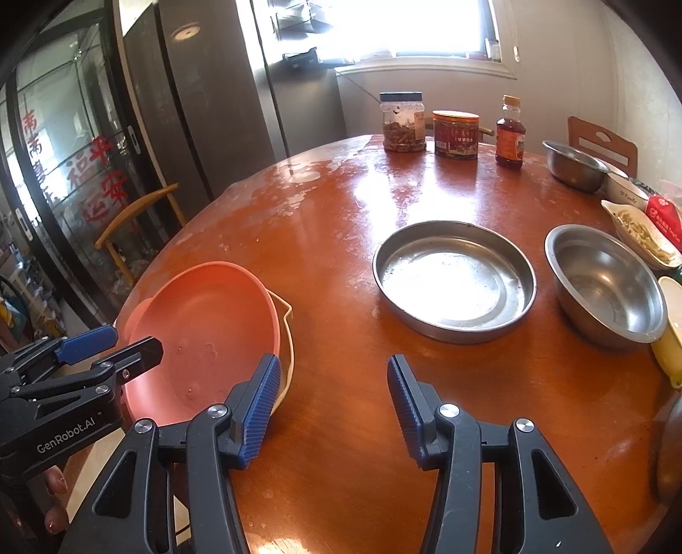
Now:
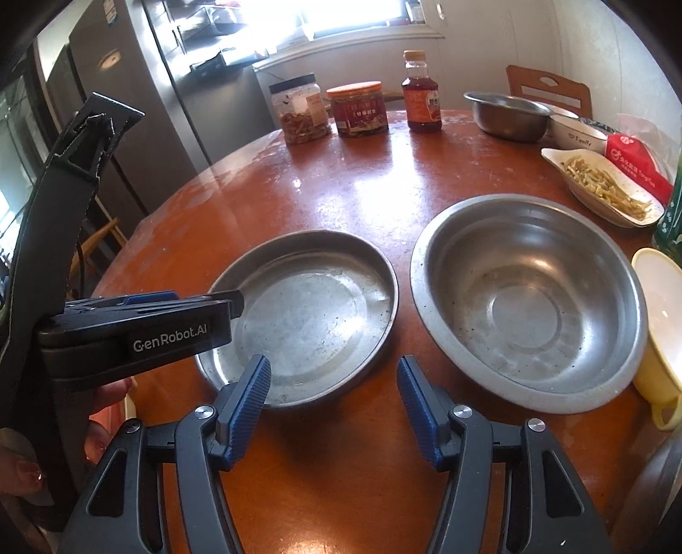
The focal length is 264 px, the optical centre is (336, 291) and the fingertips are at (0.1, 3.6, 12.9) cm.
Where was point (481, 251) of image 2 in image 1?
[567, 262]
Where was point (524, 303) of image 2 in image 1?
[593, 299]
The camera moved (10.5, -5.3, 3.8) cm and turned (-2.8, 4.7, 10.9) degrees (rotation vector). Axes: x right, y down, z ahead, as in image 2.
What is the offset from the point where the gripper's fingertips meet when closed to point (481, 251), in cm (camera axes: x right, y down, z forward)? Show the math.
Same point in image 1: (567, 262)
Lens distortion: too large to triangulate
Depth by eye ≈ 15.4 cm
Right of the camera ≈ 9.5 cm
Down from the camera ≈ -2.7 cm
Offset = (right, down, depth) − fingertips = (9.5, -2.7, 15.4) − (0.1, 3.6, 12.9) = (9.4, -6.3, 2.5) cm
Between the fingers? no
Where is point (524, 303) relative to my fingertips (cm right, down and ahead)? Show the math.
Same point in image 1: (593, 299)
Lens distortion: too large to triangulate
Depth by eye ≈ 13.8 cm
Right of the camera ≈ 12.1 cm
Down from the camera ≈ 0.7 cm
Offset = (right, down, depth) − fingertips = (12.1, 0.7, 13.8) − (0.1, 3.6, 12.9) = (12.0, -2.9, 0.9) cm
Between the fingers? no
